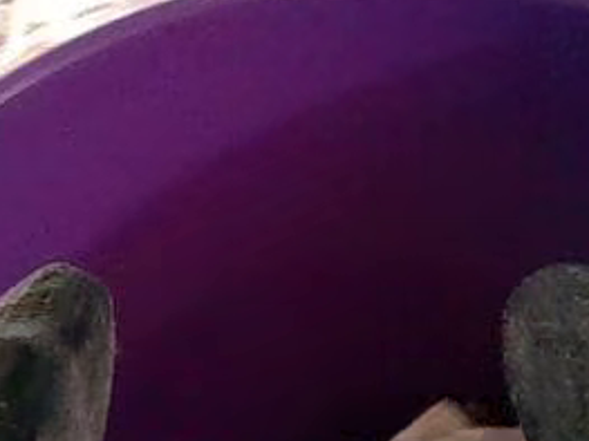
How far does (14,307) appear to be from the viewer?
8.7 centimetres

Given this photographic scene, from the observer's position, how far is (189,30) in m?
0.23

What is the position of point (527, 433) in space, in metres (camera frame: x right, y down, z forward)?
(0.025, 0.023, 0.099)

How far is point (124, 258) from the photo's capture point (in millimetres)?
274

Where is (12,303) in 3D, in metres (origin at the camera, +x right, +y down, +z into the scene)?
(-0.028, 0.008, 0.088)

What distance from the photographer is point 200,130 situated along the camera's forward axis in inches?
10.06

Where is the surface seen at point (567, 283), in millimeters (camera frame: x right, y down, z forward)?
(28, 6, 95)

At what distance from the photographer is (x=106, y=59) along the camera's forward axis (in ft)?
0.77

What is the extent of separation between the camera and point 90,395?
0.09m

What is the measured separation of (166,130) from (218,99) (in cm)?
1.7

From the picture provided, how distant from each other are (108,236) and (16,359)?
0.647 ft

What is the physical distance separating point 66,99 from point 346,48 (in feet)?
0.24

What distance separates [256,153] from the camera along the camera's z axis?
26.4cm

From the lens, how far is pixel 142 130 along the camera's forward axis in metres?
0.25

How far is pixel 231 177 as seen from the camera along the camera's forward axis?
0.27 metres
